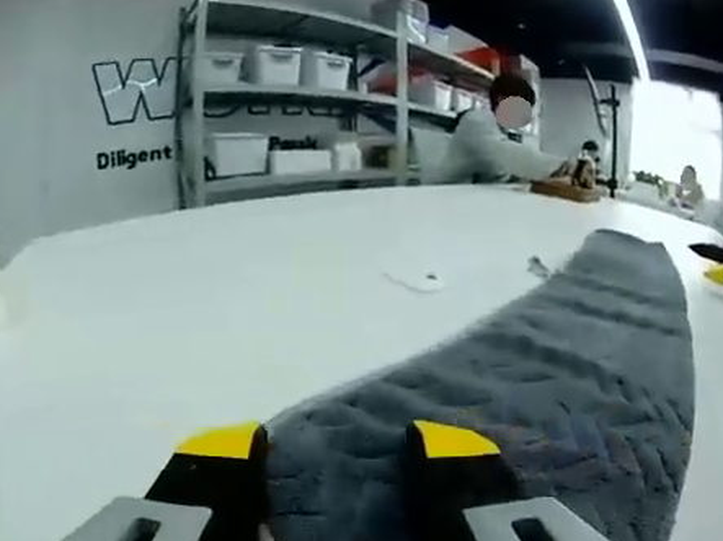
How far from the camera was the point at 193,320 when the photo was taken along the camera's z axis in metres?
0.235

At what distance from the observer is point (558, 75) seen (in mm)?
4687

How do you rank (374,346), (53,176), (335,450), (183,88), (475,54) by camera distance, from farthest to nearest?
(475,54) → (183,88) → (53,176) → (374,346) → (335,450)

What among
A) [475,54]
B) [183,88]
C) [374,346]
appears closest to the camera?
[374,346]

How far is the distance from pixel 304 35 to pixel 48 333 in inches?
108.60

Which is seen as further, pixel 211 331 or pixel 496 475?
pixel 211 331

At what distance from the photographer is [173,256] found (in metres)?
0.376

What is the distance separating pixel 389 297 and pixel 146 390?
19.7 centimetres

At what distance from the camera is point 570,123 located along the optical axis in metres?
4.692

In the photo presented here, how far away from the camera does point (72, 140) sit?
149.7 centimetres

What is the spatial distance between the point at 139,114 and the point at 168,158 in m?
0.389

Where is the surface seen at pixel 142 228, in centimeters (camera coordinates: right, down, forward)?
(-38.7, -7.6, 52.5)

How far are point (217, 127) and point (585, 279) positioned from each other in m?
2.452

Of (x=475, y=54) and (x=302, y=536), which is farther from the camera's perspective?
(x=475, y=54)

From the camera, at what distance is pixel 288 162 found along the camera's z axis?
2.155 metres

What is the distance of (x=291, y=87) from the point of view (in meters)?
1.790

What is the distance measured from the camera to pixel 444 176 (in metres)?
1.613

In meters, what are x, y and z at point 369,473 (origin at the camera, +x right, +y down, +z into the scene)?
(0.004, 0.074, 0.111)

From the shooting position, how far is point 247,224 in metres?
0.540

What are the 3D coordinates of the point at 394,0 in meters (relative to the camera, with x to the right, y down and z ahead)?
(0.326, -2.243, 2.227)

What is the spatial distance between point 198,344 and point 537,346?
216 millimetres

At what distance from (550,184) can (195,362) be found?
1.420 metres
